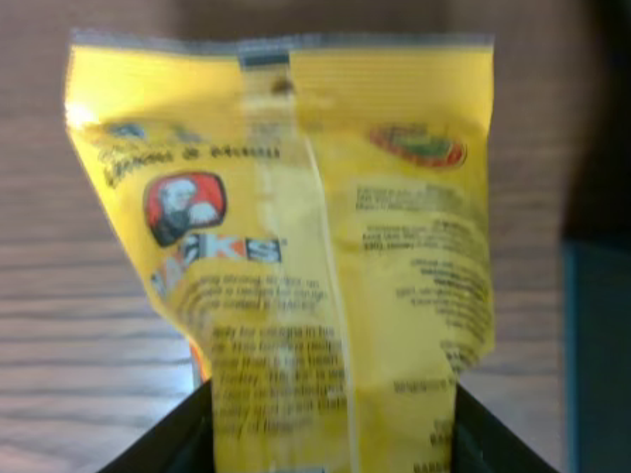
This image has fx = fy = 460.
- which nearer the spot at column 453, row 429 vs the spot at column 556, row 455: The spot at column 453, row 429
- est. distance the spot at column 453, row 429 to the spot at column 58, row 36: 18.5 centimeters
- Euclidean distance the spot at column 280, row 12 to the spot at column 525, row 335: 15.7 centimeters
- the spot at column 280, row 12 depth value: 16.8 centimeters
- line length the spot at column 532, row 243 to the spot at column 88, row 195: 17.4 centimeters
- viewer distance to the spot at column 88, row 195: 17.9 centimeters
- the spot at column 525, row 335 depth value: 18.2 centimeters
